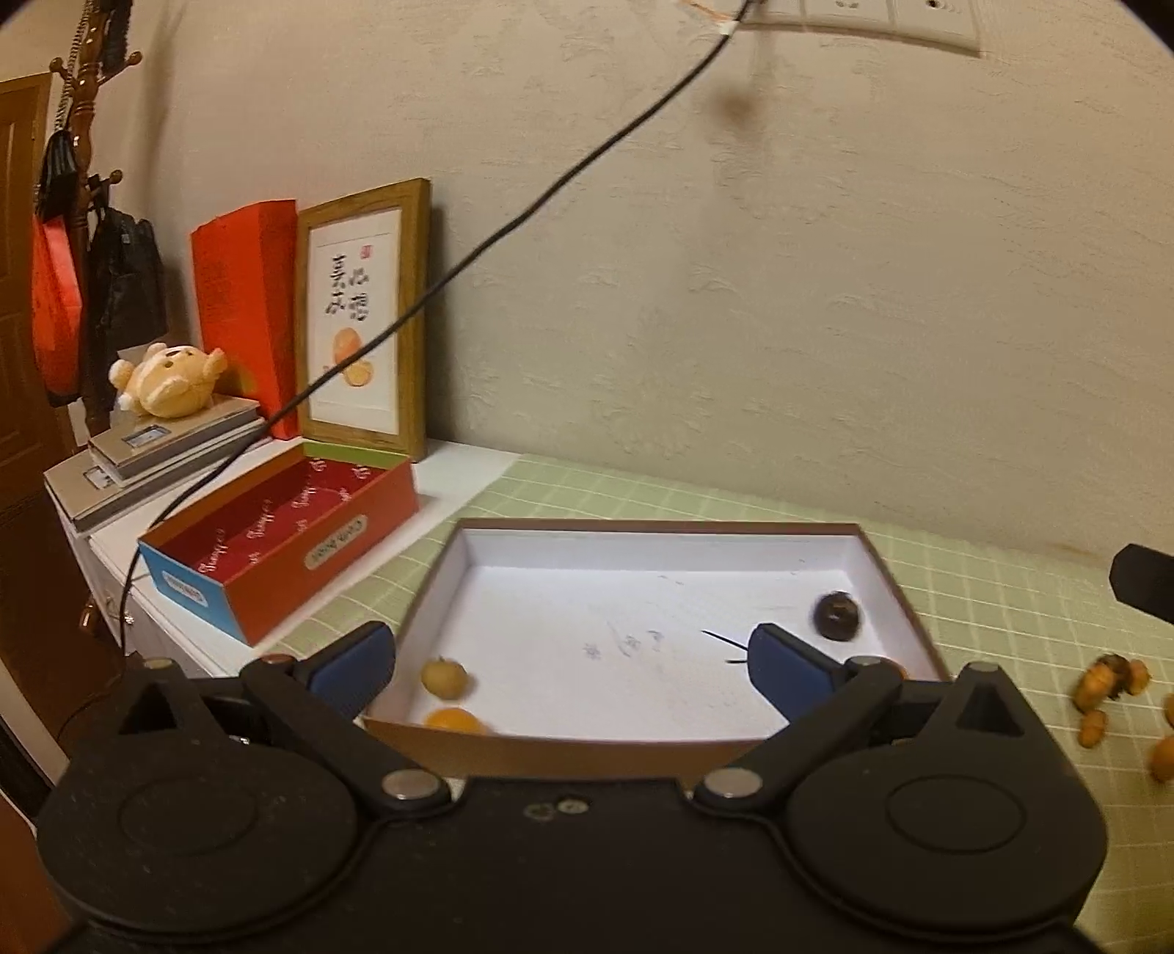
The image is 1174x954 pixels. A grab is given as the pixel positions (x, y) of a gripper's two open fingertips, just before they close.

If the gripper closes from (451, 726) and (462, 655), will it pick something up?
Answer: Yes

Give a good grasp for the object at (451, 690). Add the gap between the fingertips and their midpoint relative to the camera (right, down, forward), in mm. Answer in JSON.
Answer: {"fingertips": [[445, 722], [452, 658]], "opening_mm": 55, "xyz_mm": [-78, 118, 314]}

